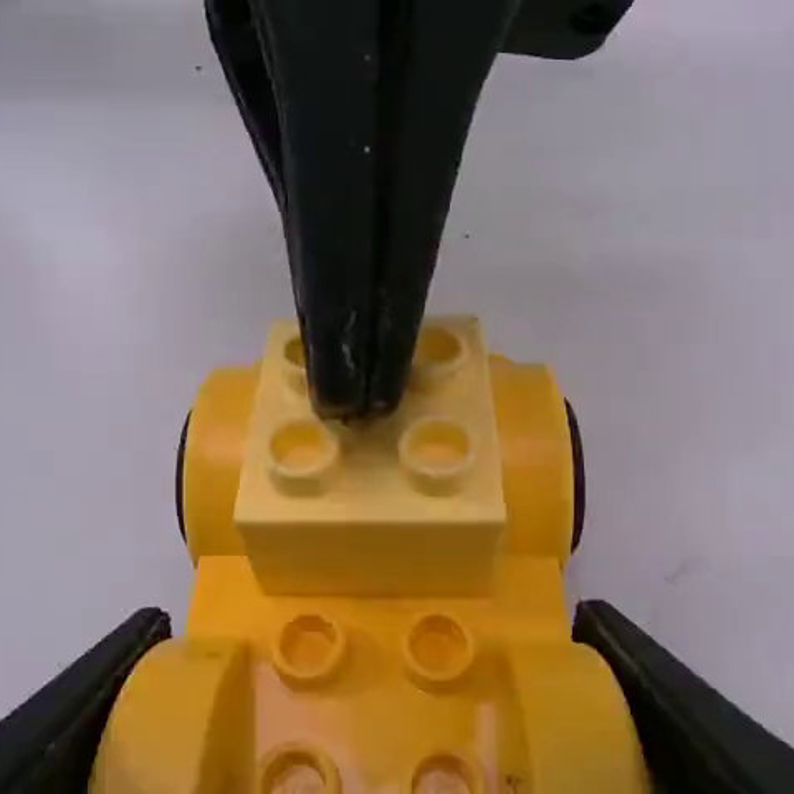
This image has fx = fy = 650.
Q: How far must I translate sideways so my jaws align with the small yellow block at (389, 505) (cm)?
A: Right by 0.1 cm
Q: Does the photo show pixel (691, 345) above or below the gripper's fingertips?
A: Above
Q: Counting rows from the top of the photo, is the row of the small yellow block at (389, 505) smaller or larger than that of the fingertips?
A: Smaller
